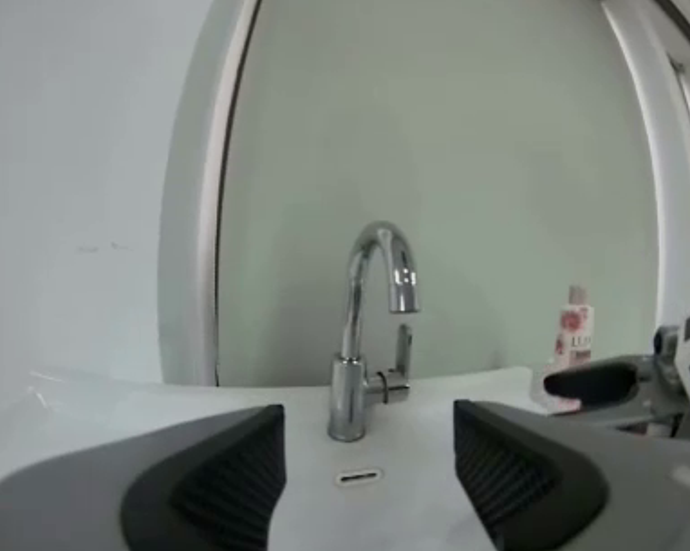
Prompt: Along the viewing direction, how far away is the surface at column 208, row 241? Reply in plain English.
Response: It's 470 mm away.

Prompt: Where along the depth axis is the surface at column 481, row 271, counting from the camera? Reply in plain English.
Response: 558 mm, roughly.

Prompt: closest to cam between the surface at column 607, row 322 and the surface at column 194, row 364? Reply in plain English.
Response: The closer one is the surface at column 194, row 364.

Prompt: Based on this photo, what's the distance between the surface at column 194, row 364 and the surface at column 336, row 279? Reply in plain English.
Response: The distance is about 297 mm.

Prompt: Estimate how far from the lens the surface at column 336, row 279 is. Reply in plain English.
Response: Maybe 515 mm.

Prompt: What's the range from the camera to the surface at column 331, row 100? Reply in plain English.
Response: Depth: 511 mm.

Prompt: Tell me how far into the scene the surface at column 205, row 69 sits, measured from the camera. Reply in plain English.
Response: Looks like 375 mm.

